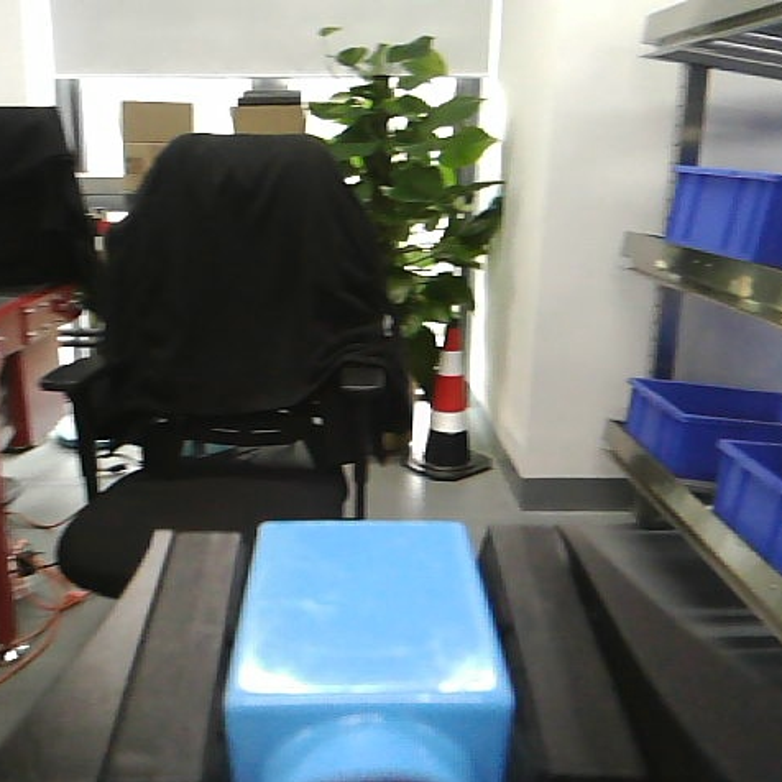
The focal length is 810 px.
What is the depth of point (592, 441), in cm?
241.7
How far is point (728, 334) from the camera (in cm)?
231.3
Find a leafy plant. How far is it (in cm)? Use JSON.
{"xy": [404, 151], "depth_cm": 276.6}
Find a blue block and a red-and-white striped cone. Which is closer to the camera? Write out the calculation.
Blue block: pixel (368, 677), depth ≈ 8.1 cm
Red-and-white striped cone: pixel (449, 460), depth ≈ 281.3 cm
Depths: 8.1 < 281.3
Closer to the camera: blue block
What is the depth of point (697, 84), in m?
2.101
